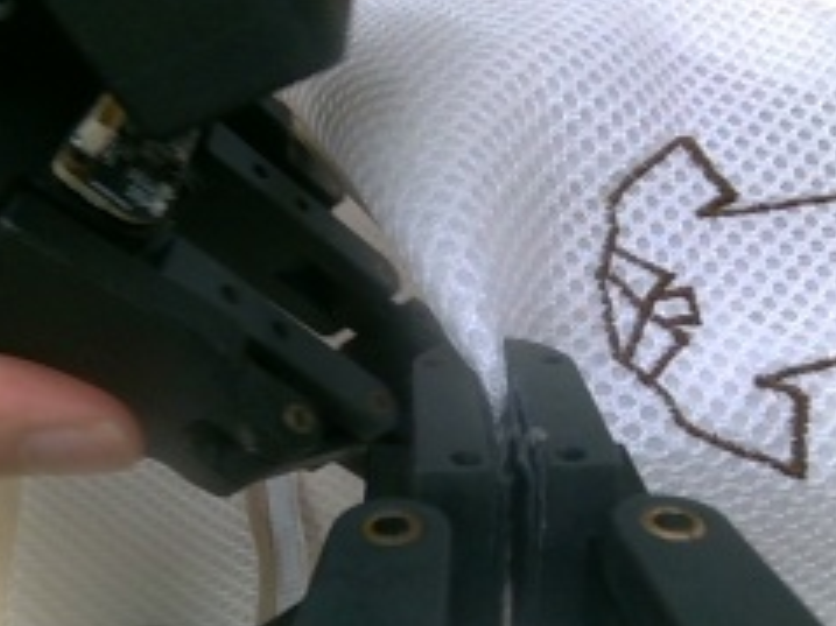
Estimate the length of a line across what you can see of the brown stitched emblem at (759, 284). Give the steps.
Real size ≈ 5.2 cm
Edges: (652, 159), (830, 366)
Size in pixels = sqrt((830 - 652)^2 + (366 - 159)^2) = 273 px
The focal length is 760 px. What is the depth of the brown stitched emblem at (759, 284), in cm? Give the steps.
Distance from the camera = focal length * real size / size in pixels = 760 * 5.2 / 273 = 14.5 cm
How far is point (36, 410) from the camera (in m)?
0.08
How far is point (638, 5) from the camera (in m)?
0.16
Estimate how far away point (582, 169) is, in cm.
14.3
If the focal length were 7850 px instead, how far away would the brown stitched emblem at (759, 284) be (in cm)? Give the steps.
Distance from the camera = focal length * real size / size in pixels = 7850 * 5.2 / 273 = 149.5 cm
